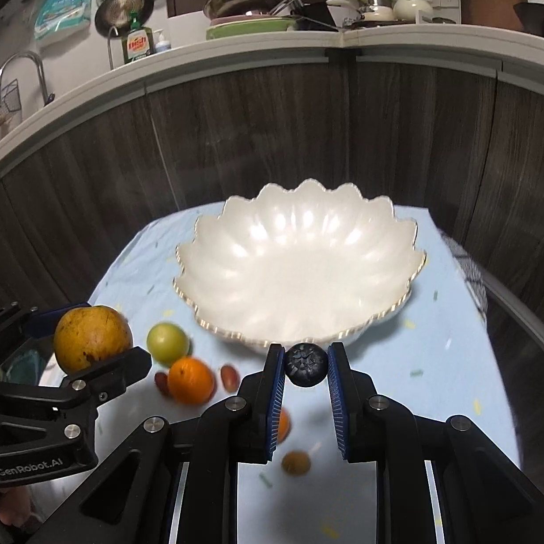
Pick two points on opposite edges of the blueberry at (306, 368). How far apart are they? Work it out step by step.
True size ~ 2.1 cm
Edges: (306, 342), (306, 387)
Size in the image = 387 - 342 = 45 px
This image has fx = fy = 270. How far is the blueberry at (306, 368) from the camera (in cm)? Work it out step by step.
Distance from the camera = focal length * true size / size in the image = 270 * 2.1 / 45 = 12.6 cm
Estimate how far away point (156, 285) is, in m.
0.353
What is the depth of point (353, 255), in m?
0.358
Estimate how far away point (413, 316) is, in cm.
28.7
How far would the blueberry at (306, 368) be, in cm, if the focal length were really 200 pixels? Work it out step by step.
Distance from the camera = focal length * true size / size in the image = 200 * 2.1 / 45 = 9.3 cm
